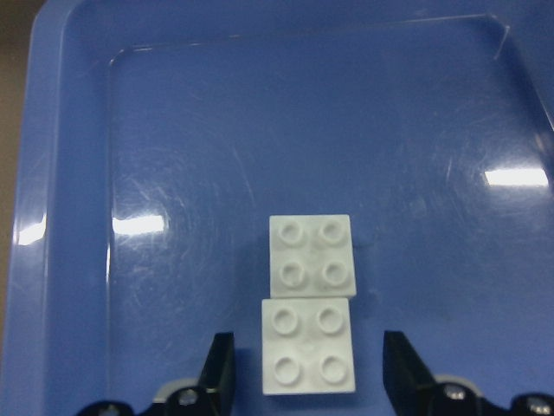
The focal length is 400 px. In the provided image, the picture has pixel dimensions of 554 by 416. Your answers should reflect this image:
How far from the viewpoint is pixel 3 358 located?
131mm

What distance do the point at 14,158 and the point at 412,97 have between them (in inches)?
7.77

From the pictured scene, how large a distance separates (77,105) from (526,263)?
212 millimetres

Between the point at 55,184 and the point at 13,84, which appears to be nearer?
the point at 55,184

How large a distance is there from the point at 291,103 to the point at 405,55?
0.069 m

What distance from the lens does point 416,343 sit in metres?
0.163

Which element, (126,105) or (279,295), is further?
(126,105)

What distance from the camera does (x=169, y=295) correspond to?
0.168 metres

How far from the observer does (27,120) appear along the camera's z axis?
16.4 centimetres

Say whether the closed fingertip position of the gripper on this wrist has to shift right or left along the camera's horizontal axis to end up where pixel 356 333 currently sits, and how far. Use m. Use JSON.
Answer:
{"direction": "right", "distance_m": 0.020}

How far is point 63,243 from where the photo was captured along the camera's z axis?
154mm

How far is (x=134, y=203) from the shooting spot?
18.3 centimetres

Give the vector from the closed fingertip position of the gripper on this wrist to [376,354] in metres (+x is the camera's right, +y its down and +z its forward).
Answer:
(0.028, 0.001, 0.002)

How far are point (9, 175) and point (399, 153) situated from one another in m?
0.184

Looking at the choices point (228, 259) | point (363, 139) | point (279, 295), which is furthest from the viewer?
point (363, 139)

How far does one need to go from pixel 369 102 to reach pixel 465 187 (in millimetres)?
62

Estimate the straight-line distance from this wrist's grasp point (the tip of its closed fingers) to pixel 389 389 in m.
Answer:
0.033

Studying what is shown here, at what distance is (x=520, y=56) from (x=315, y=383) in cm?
19.8

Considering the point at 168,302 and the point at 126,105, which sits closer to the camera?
the point at 168,302

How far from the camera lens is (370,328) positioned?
165 millimetres

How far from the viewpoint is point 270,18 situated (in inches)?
8.39

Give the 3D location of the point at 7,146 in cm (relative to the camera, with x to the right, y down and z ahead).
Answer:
(-13.1, -3.0, 19.3)

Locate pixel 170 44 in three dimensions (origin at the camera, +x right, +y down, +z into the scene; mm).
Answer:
(-58, -87, 215)

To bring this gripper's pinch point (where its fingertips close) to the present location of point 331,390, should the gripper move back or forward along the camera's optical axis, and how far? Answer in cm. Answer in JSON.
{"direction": "back", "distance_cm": 2.1}

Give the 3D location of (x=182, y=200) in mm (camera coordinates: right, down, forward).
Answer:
(-44, -3, 184)

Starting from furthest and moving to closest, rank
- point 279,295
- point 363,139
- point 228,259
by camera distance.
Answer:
point 363,139, point 228,259, point 279,295

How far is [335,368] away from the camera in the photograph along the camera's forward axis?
142 mm
